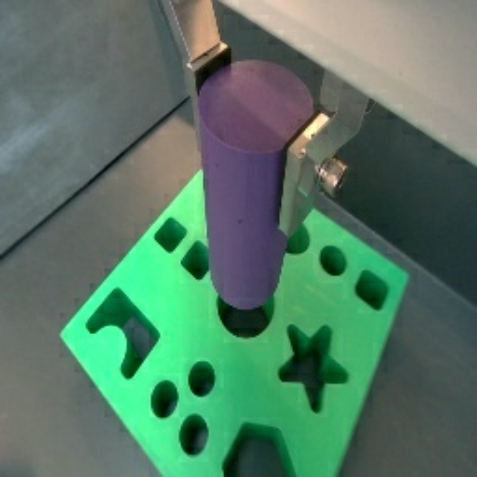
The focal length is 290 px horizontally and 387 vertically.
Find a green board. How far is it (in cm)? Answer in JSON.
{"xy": [297, 399], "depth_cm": 22.3}
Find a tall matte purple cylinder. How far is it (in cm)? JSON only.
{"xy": [248, 112], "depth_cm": 12.0}
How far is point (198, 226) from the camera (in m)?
0.298
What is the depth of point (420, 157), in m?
0.281
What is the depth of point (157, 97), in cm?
45.8
